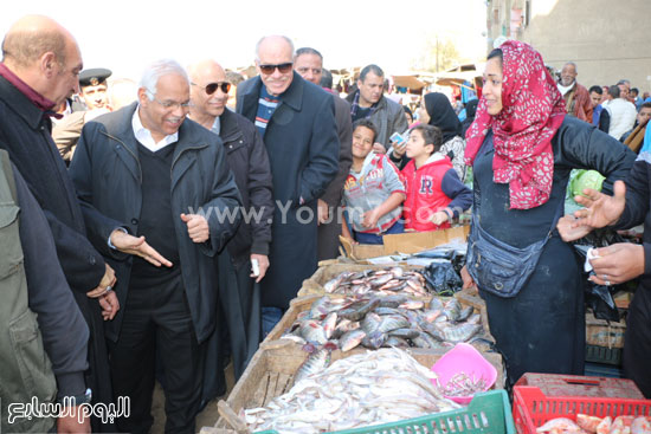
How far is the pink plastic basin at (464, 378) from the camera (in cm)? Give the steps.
Edges: (452, 347), (487, 391)
Actual span ≈ 26.0 cm
Apparent span = √((487 − 452)² + (391 − 347)²) = 56 px
Focal length ≈ 500 px
Depth = focal length × actual span / apparent span = 500 × 26.0 / 56 = 232.1 cm
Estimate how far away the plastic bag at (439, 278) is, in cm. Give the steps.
Edges: (424, 279), (461, 279)
Actual span ≈ 27.1 cm
Apparent span = 461 − 424 = 37 px
Depth = focal length × actual span / apparent span = 500 × 27.1 / 37 = 366.2 cm
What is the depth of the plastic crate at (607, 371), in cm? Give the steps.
Edges: (584, 368), (622, 372)
Actual span ≈ 25.7 cm
Apparent span = √((622 − 584)² + (372 − 368)²) = 38 px
Depth = focal length × actual span / apparent span = 500 × 25.7 / 38 = 338.2 cm
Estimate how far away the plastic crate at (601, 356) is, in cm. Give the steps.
Edges: (586, 353), (621, 357)
Actual span ≈ 23.5 cm
Apparent span = √((621 − 586)² + (357 − 353)²) = 35 px
Depth = focal length × actual span / apparent span = 500 × 23.5 / 35 = 335.7 cm
